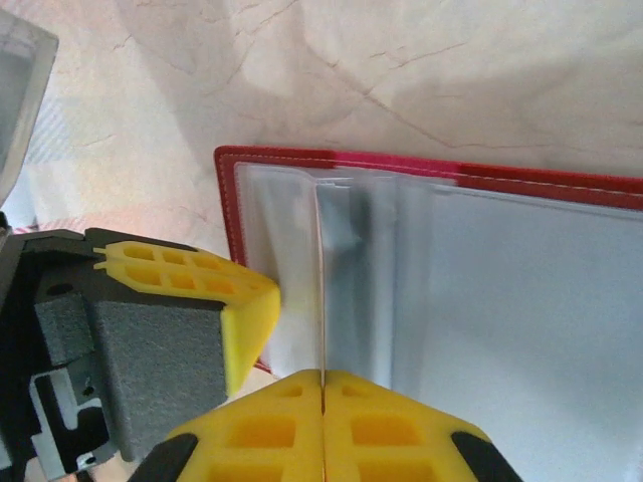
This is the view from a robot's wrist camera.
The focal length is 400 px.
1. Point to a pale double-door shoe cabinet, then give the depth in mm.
no pale double-door shoe cabinet visible
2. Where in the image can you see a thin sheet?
(323, 301)
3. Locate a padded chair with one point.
not found
